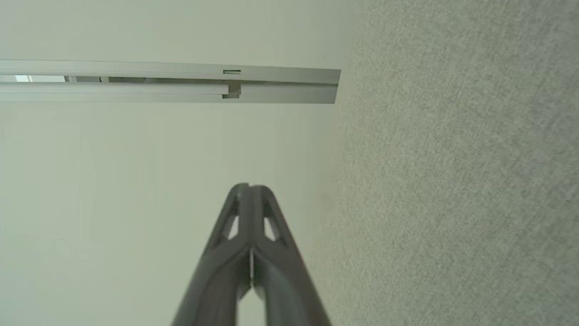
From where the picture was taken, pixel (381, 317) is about eleven inches away.
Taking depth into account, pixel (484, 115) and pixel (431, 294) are four inches apart.
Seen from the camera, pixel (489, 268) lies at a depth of seven inches.
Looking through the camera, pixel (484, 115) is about seven inches away.
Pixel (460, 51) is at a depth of eight inches.
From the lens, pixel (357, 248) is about thirteen inches away.
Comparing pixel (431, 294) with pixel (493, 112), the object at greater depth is pixel (431, 294).
